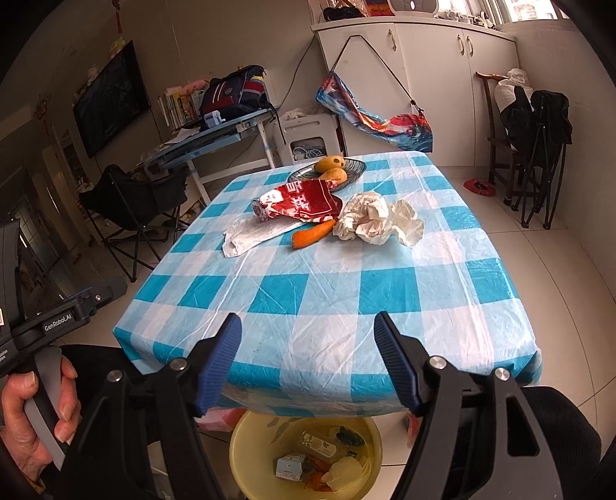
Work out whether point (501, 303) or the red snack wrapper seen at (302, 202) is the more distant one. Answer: The red snack wrapper seen at (302, 202).
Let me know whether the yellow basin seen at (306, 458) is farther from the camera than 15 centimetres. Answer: Yes.
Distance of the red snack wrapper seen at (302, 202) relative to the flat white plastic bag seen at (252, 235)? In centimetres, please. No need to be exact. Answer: Approximately 9 centimetres.
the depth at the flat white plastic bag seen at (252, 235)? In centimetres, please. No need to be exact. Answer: Approximately 34 centimetres.
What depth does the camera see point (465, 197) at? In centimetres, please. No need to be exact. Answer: Approximately 100 centimetres.
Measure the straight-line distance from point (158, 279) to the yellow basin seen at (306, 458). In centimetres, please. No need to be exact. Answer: Approximately 43 centimetres.
